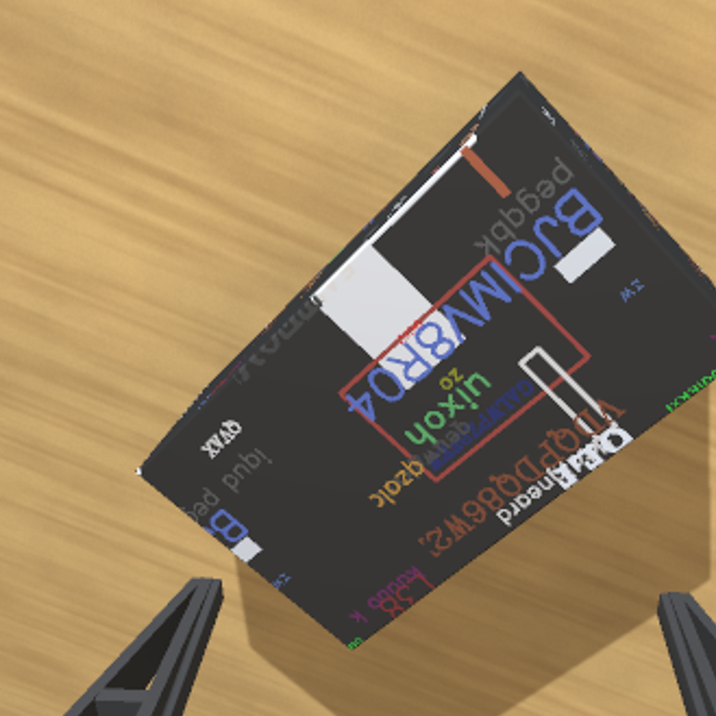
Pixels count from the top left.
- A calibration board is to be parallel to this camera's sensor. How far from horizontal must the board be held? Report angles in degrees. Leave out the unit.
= 26
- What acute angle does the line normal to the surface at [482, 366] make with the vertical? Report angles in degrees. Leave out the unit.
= 0
